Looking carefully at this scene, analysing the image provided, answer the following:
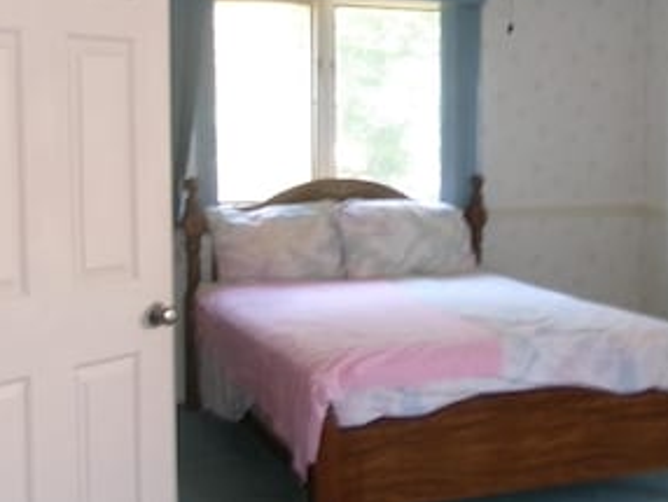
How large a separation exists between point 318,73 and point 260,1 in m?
0.44

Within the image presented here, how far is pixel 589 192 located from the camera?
6.07 meters

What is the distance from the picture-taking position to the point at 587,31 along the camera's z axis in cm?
596

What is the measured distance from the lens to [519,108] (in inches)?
233

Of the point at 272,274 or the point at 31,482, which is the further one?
the point at 272,274

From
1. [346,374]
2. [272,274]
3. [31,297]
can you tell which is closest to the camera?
[31,297]

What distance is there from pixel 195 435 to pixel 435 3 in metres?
2.42

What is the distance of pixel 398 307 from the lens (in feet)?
14.7

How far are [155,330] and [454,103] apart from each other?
125 inches

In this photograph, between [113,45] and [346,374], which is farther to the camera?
[346,374]

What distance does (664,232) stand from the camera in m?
5.98

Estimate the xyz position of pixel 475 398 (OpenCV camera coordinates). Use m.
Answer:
(0.46, 0.48, 3.75)

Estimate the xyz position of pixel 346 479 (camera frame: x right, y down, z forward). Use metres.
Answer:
(0.04, 0.71, 3.61)

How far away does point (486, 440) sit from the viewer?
375 centimetres

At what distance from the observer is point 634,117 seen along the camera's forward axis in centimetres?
609

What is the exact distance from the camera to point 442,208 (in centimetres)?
560

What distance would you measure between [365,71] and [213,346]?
168 cm

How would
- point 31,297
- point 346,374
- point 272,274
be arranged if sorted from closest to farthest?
1. point 31,297
2. point 346,374
3. point 272,274

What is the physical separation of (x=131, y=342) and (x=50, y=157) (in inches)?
19.2

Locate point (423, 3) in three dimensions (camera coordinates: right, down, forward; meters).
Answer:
(0.45, -1.25, 5.80)

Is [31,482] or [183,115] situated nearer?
[31,482]

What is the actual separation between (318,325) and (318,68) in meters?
1.90

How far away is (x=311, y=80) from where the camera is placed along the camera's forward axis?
5.70 meters
